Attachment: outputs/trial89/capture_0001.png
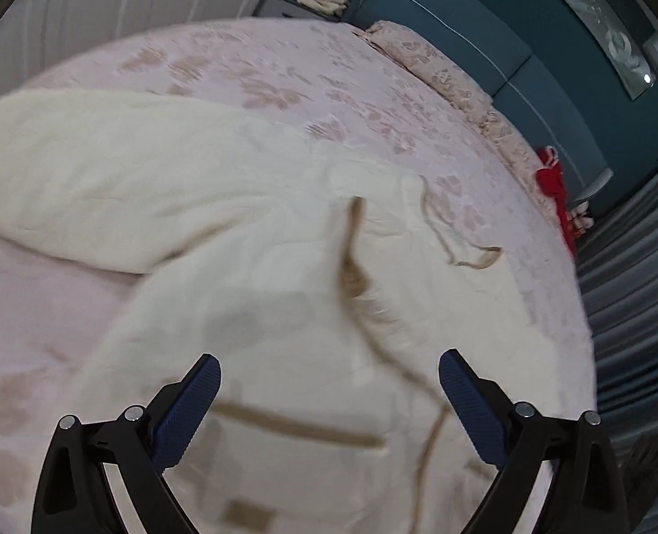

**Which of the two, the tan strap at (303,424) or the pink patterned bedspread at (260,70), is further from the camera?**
pink patterned bedspread

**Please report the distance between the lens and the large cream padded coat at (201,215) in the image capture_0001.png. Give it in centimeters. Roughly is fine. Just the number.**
18

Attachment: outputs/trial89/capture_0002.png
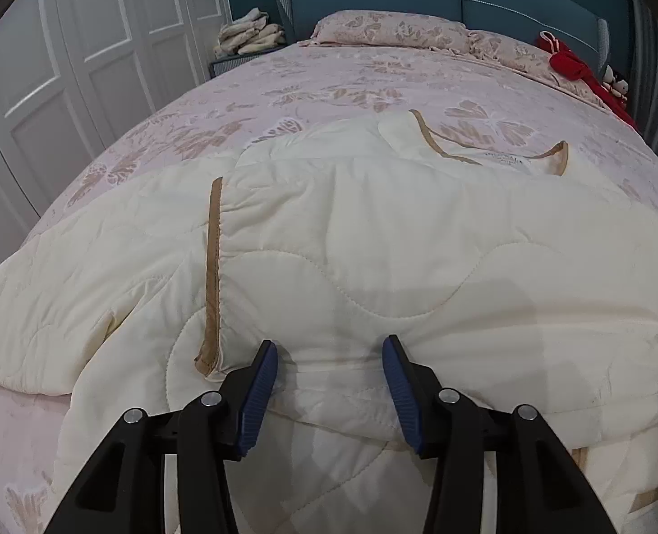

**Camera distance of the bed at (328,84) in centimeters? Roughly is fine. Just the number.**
42

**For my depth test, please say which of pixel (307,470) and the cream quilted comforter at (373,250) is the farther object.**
cream quilted comforter at (373,250)

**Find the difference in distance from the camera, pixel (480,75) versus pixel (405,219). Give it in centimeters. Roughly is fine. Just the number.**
41

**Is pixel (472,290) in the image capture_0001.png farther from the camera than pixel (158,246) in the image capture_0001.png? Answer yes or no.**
yes

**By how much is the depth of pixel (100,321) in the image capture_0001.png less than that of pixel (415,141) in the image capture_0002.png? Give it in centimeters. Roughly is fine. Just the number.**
7

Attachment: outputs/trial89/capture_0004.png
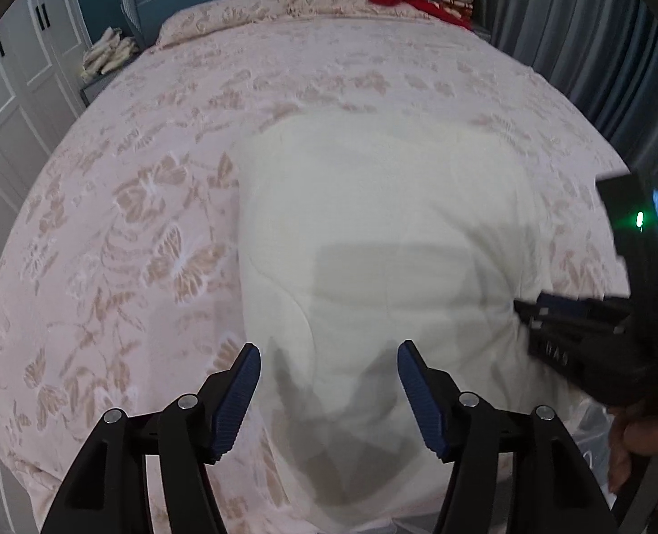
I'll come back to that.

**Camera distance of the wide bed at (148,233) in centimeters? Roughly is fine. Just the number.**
29

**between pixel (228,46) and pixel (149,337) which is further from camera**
pixel (228,46)

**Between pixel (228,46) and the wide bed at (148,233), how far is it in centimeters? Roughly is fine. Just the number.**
83

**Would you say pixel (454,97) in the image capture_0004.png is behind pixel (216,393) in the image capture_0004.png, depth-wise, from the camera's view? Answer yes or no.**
yes

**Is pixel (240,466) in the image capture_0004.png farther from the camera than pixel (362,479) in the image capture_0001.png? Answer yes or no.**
yes

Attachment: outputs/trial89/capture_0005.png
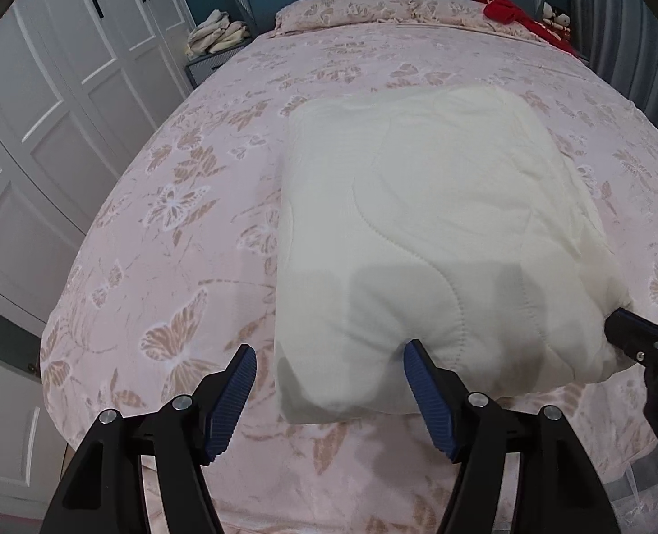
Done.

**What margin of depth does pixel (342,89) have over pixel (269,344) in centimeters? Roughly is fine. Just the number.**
25

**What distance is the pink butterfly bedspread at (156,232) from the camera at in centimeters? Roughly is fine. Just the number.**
34

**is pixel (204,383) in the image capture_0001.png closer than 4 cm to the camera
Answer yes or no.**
no

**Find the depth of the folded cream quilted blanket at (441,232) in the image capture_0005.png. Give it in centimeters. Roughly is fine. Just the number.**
13

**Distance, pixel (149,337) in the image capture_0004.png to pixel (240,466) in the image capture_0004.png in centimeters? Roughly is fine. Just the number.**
15

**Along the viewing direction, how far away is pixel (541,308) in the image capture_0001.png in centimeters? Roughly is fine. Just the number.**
51

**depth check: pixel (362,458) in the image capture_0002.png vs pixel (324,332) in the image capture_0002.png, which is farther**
pixel (324,332) in the image capture_0002.png

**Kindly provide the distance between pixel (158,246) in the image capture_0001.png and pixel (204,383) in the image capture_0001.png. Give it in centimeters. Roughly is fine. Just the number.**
11

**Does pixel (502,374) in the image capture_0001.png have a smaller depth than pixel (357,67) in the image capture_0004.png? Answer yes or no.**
yes

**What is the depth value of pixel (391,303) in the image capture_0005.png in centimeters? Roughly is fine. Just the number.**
13

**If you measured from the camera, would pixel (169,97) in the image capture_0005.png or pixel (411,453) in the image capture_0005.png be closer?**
pixel (411,453) in the image capture_0005.png

